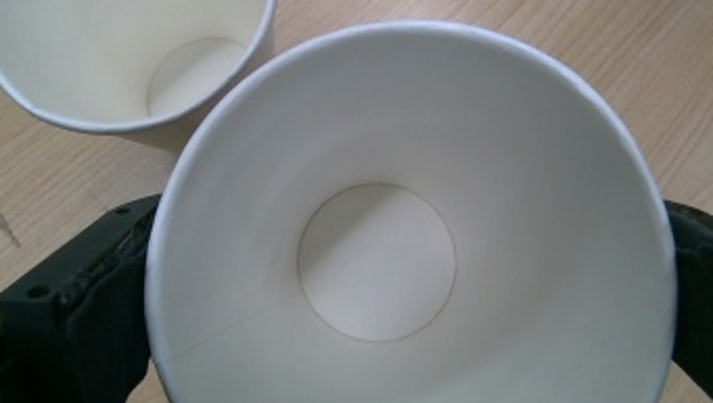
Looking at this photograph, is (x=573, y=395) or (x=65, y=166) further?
(x=65, y=166)

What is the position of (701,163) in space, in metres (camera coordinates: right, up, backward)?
(0.153, 0.017, -0.203)

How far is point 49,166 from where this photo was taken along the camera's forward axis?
0.182m

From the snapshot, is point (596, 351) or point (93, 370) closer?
point (93, 370)

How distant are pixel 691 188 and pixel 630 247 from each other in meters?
0.157

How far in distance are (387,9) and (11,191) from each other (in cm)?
17.6

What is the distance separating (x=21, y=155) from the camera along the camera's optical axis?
182 mm

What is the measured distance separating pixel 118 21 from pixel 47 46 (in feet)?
0.114

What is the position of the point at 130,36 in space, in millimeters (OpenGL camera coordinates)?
(-83, 61, -164)

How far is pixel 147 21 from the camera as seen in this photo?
0.167m

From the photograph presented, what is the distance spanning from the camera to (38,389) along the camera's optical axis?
0.059m

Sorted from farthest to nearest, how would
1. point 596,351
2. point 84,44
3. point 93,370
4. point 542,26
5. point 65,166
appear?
point 542,26
point 65,166
point 84,44
point 596,351
point 93,370

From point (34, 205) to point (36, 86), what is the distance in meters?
0.090

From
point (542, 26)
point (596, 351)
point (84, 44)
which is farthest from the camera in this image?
point (542, 26)

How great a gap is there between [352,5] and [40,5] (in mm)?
121

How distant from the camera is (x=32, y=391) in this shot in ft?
0.194

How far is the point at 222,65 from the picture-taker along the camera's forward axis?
0.634 feet

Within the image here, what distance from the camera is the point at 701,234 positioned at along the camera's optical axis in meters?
0.071

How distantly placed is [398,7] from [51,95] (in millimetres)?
144

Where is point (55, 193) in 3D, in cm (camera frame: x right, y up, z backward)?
(-12.3, 0.3, -18.1)

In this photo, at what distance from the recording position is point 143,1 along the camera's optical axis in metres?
0.157

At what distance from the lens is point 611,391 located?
0.077 meters

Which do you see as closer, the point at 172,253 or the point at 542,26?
the point at 172,253
